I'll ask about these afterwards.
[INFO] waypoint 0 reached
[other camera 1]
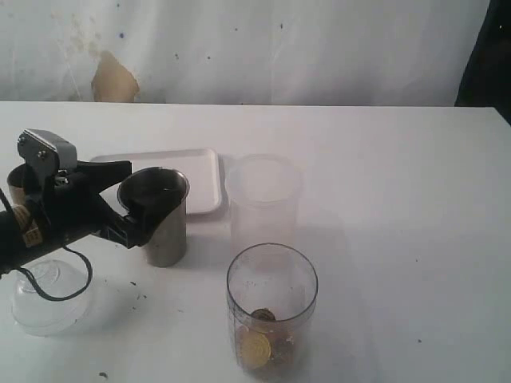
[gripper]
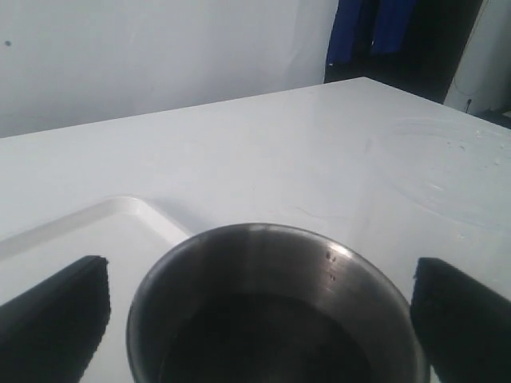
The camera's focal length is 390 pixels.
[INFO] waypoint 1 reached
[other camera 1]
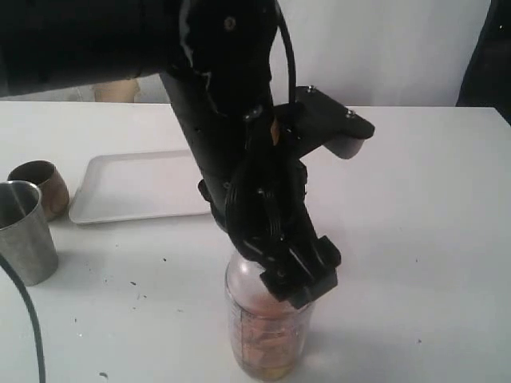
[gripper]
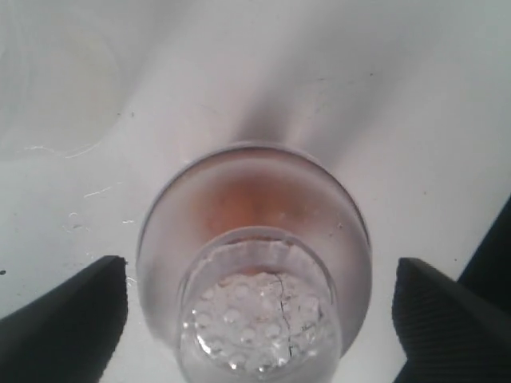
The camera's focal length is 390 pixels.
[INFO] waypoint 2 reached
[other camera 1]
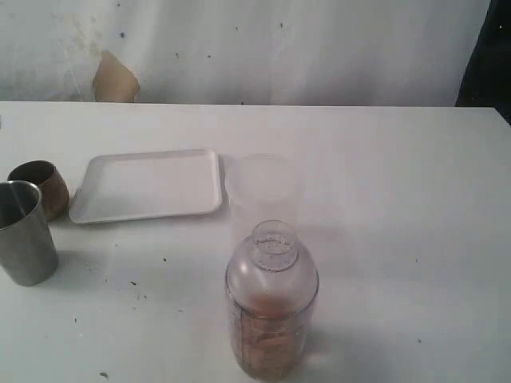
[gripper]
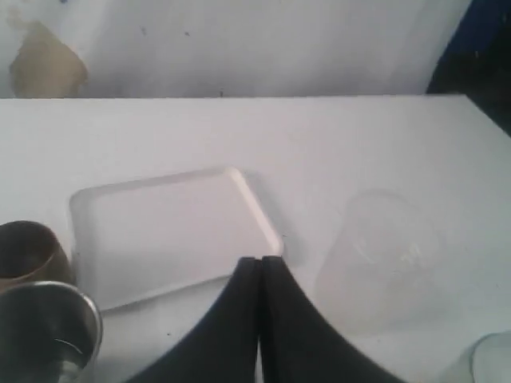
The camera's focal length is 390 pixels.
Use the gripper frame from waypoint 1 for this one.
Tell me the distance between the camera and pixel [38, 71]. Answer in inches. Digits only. 11.5
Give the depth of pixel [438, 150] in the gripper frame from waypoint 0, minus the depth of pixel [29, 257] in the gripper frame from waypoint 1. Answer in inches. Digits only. 10.3
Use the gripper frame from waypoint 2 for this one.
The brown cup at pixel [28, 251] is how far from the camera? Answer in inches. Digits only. 15.5
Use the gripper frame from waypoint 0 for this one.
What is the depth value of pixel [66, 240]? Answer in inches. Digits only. 13.0
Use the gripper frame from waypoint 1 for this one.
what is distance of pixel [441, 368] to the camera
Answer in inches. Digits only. 3.7
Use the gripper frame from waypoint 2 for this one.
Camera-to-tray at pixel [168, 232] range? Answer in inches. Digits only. 19.9
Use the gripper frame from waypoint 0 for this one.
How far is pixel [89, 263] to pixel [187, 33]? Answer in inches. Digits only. 20.9
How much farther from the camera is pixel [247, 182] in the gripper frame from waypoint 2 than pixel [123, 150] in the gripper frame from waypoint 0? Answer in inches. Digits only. 4.0
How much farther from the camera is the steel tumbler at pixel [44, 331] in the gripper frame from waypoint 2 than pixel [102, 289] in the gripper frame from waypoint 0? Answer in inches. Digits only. 8.6
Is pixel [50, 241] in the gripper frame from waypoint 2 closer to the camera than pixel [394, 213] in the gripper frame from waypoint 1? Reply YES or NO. NO
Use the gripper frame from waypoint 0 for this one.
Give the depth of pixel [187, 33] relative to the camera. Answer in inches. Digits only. 22.9
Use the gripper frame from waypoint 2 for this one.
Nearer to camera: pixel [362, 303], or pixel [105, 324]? pixel [105, 324]
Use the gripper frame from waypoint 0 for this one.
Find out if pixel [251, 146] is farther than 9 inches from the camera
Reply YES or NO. YES
